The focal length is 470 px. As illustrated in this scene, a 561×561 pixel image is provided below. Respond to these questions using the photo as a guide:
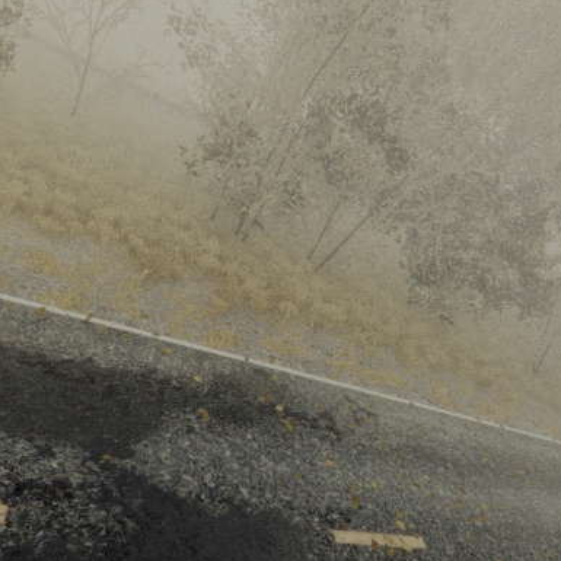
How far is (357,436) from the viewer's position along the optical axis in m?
7.76

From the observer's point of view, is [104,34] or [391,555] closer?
[391,555]

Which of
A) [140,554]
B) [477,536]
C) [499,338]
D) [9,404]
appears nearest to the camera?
[140,554]

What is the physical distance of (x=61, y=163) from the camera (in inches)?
520

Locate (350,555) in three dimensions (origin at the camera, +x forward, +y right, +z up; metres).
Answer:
(5.36, 0.85, -3.29)

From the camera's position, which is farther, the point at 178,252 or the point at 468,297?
the point at 468,297

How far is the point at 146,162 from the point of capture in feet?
53.9

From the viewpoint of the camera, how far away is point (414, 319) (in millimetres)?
16497

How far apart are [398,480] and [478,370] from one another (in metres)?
8.68

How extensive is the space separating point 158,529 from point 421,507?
160 inches

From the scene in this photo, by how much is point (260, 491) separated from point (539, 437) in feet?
31.3

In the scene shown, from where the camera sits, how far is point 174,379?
6.98m

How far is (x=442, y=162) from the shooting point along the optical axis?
15.7m

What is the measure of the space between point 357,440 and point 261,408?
5.79 ft

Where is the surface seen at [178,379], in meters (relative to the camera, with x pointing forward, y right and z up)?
(7.03, -1.47, -1.49)

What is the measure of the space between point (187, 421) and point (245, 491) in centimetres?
124

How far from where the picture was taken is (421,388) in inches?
450

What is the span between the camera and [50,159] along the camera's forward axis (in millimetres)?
12658

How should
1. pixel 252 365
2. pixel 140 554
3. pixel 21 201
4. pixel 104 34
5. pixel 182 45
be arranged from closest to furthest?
pixel 140 554 → pixel 252 365 → pixel 21 201 → pixel 182 45 → pixel 104 34

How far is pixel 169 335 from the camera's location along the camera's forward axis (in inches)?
319

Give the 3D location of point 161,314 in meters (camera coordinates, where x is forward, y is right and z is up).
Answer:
(8.83, -2.15, -0.65)

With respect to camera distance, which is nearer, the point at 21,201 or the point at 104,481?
the point at 104,481

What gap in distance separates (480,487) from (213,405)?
5110 mm
